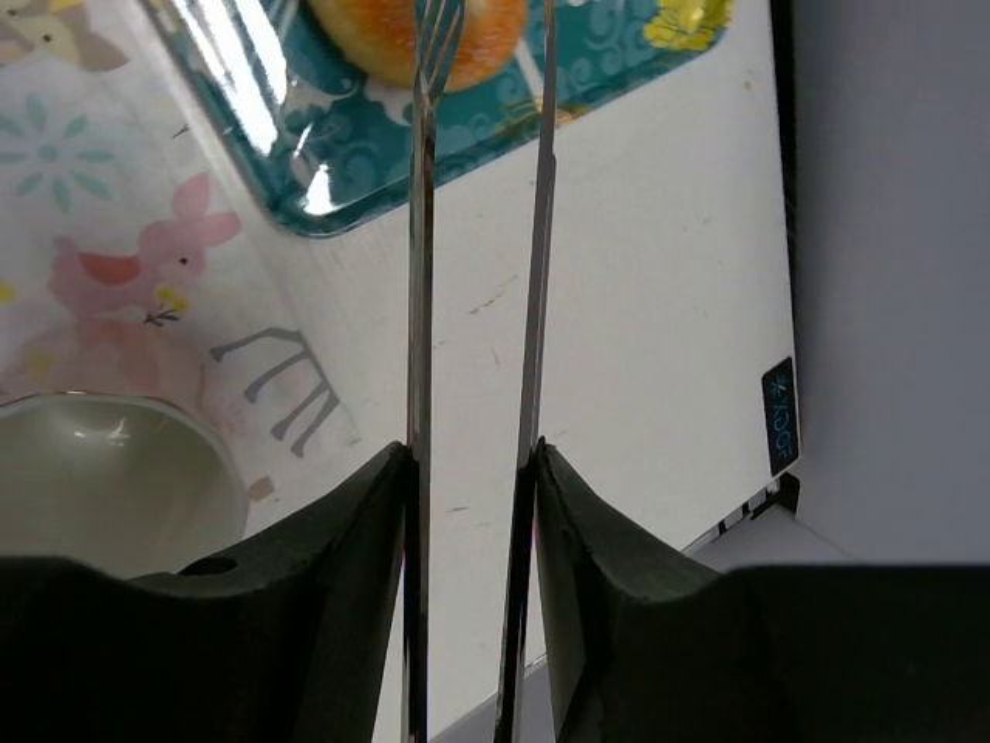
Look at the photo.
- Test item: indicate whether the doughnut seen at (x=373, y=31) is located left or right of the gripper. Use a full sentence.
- To grasp the doughnut seen at (x=373, y=31), the jaws have to slide left.
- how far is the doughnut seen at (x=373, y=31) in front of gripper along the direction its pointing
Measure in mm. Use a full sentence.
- Projected onto the approach axis, the distance from the fingertips to the doughnut seen at (x=373, y=31) comes to 165 millimeters.
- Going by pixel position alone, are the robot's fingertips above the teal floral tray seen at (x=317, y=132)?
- Nope.
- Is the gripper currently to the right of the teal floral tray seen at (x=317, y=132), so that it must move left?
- yep
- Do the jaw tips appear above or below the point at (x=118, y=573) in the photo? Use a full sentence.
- In the photo, the jaw tips are above the point at (x=118, y=573).
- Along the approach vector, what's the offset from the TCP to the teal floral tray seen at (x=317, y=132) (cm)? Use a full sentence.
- For the fingertips to be even with the teal floral tray seen at (x=317, y=132), the arm must advance 16 centimeters.
